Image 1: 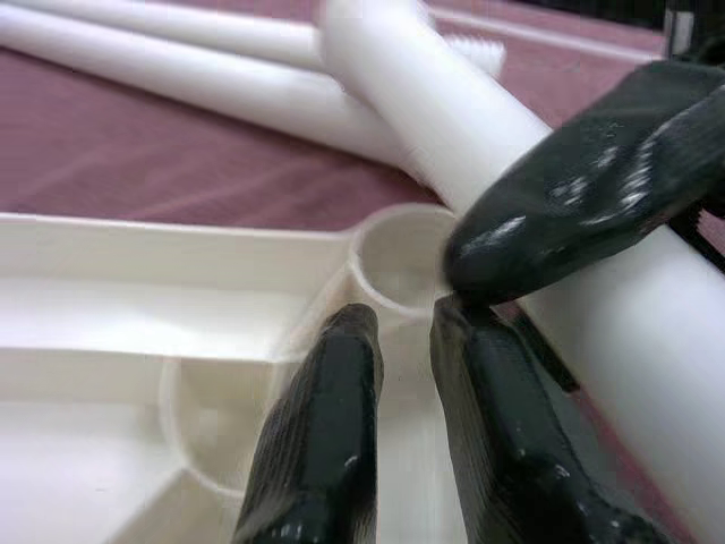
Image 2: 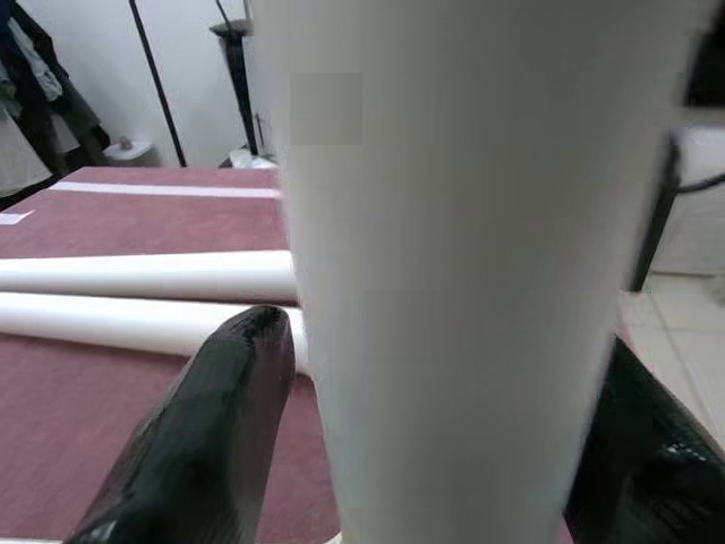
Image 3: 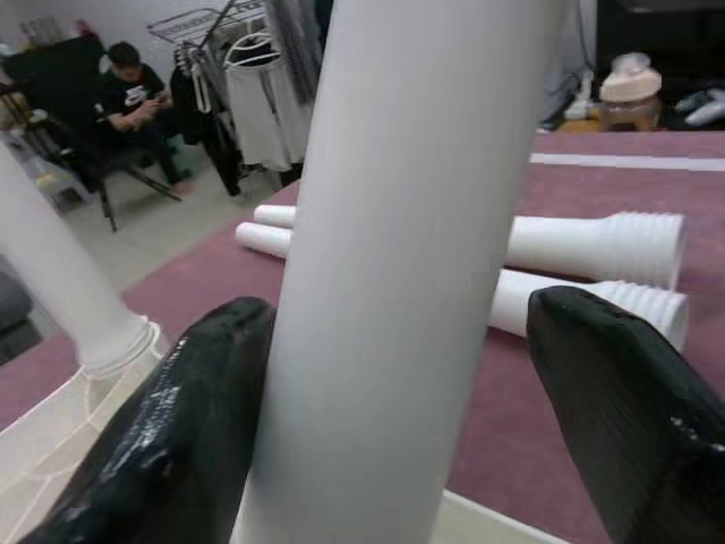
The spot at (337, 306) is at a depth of 7 cm.
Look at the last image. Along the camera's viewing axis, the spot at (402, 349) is 7 cm out.
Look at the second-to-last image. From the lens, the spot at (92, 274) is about 37 cm away.
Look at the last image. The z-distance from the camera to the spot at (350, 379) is 7 cm.
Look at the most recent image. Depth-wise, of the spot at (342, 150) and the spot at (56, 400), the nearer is the spot at (342, 150).
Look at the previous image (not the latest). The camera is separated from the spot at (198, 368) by 7 cm.
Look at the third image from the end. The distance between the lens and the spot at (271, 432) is 6 cm.
